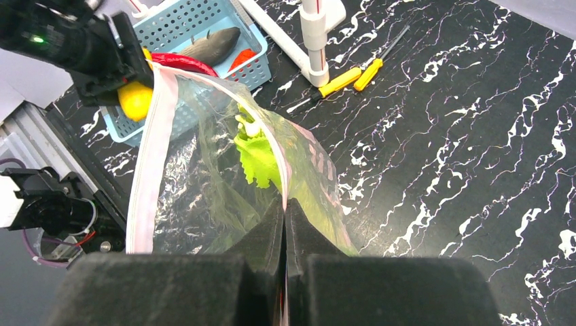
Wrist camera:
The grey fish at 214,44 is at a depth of 22 in.
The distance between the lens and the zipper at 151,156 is 7 in.
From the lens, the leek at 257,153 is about 9 in away.
